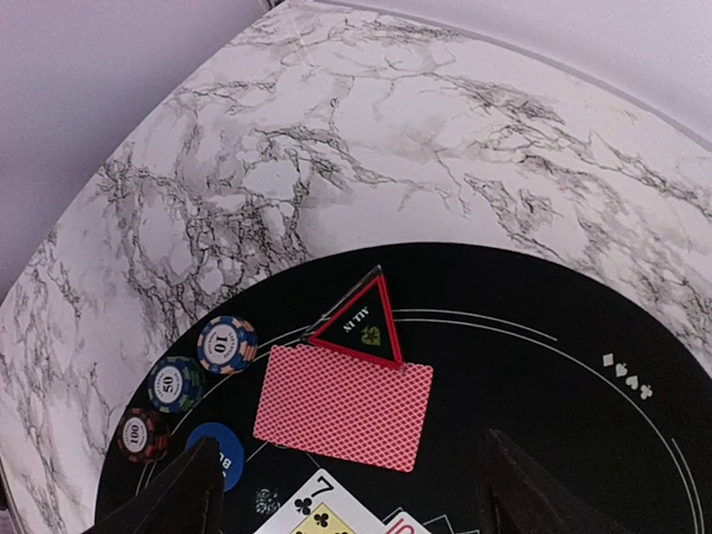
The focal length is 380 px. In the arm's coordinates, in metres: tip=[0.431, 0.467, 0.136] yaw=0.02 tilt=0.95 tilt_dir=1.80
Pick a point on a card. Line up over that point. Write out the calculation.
Card: pixel (335, 405)
Going straight down, the gripper lands at: (409, 448)
Offset right in the picture ~ -0.043 m
Offset up in the picture ~ 0.028 m
Picture right, in the arm's axes = (cos(yaw), sin(yaw)) = (cos(0.02), sin(0.02)) = (1.000, 0.020)
Picture up, in the arm's axes = (-sin(yaw), cos(yaw)) = (-0.020, 1.000)
Move = offset right * picture right + offset up * picture up = -0.043 * (1.000, 0.020) + 0.028 * (-0.020, 1.000) = (-0.044, 0.027) m
New position = tip + move = (0.431, 0.467) + (-0.044, 0.027) = (0.387, 0.494) m
Distance to move = sqrt((-0.044)**2 + 0.027**2) = 0.052 m
Lined up before the move (within 0.02 m)? 0.052 >= 0.02, so no
